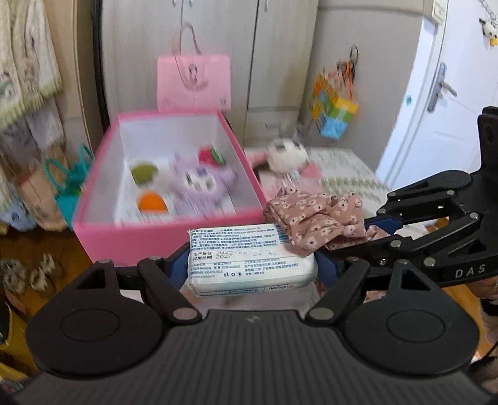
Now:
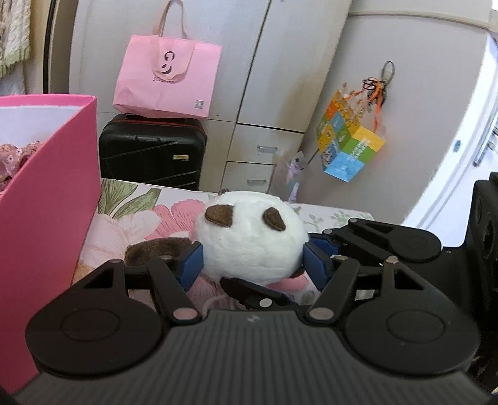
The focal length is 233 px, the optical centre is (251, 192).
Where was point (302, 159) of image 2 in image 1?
[301, 128]
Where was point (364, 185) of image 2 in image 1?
[350, 139]
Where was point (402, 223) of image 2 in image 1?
[381, 158]
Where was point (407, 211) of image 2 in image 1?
[383, 150]
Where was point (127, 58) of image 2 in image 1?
[160, 75]
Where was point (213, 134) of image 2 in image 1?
[232, 120]
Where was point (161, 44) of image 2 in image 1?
[184, 61]
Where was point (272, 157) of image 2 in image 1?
[278, 130]
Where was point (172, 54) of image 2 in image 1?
[194, 67]
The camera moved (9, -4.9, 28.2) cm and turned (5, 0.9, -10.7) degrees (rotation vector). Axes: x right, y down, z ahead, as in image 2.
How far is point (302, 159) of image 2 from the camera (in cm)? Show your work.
In image 1: (301, 128)
Lens distortion: small
Corrected for the turn = (301, 128) rotated by (-5, -0.9, 10.7) degrees = (305, 159)
Shift in x = 305 - 302 = 3 px, too small to triangulate
Depth by eye ≈ 105.6 cm
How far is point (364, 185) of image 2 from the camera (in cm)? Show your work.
In image 1: (350, 139)
Lens distortion: too large to triangulate
Depth by eye ≈ 68.4 cm
